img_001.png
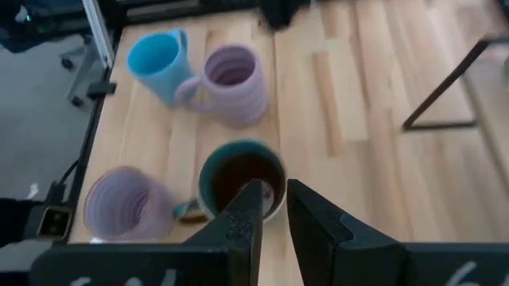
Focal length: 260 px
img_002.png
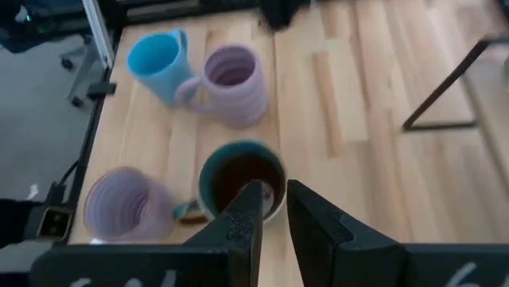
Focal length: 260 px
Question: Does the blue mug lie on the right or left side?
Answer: Left.

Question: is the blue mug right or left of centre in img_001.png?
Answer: Left.

